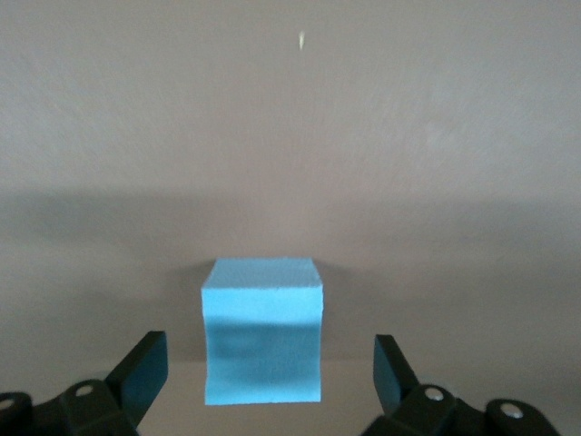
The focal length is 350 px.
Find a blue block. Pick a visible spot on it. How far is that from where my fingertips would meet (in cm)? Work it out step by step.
Where the fingertips would meet: at (271, 355), depth: about 16.4 cm
Blue block: at (261, 341), depth: about 16.3 cm
Forward = object depth - fingertip depth = 16.3 - 16.4 = -0.1 cm
Right of the fingertips: about -0.4 cm
Down from the fingertips: about -0.6 cm
Distance = sqrt(forward^2 + right^2 + down^2) = sqrt((-0.1)^2 + (-0.4)^2 + (-0.6)^2) = 0.7 cm
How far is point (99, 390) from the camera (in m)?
0.108
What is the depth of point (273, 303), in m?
0.161
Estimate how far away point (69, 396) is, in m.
0.104
